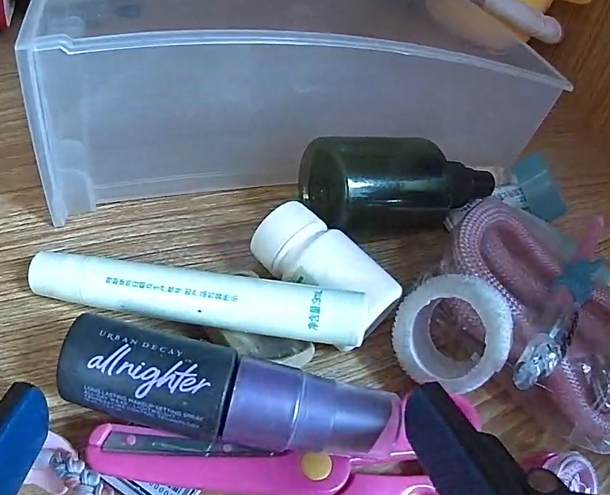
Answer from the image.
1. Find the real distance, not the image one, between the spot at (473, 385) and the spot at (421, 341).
Somewhere around 2.4 cm.
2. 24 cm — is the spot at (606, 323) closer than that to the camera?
yep
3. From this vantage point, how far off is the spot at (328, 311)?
11.8 cm, roughly.
